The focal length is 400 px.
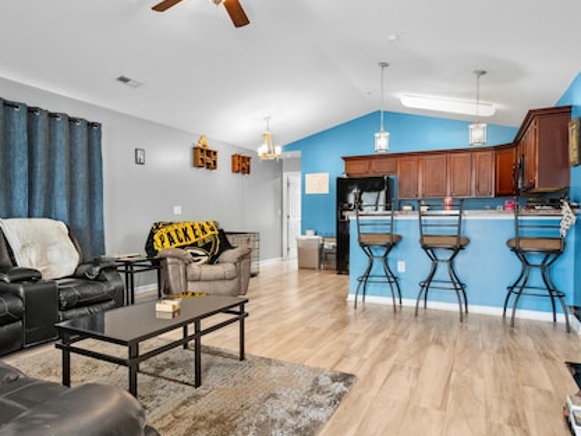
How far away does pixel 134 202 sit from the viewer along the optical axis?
5151 millimetres

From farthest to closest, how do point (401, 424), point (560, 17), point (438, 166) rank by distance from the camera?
point (438, 166), point (560, 17), point (401, 424)

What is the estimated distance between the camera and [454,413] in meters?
2.14

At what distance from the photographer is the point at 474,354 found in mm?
3050

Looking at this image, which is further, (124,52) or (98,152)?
(98,152)

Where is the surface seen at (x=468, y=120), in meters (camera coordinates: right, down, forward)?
(2.85, -1.58, 6.89)

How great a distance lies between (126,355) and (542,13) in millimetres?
3805

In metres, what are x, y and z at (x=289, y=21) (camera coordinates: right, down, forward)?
(-0.03, -1.83, 3.80)

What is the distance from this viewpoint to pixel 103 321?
7.09 ft

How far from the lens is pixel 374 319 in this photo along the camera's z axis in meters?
3.99

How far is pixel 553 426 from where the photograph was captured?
2.03 metres

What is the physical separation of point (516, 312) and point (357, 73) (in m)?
3.33

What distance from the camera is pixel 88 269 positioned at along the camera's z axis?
3.49 m

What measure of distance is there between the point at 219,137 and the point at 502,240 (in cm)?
443

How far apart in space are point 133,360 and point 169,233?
3.38 metres

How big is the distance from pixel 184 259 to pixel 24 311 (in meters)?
1.90

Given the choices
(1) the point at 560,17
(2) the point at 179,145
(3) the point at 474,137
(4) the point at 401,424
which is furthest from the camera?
(2) the point at 179,145

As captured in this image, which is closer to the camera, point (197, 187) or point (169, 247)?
point (169, 247)

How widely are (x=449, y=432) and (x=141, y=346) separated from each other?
2.20m

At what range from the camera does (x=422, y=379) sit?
8.37ft

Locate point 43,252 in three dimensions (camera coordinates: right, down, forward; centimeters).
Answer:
(-232, 33, 351)

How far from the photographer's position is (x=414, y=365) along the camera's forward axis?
2783mm
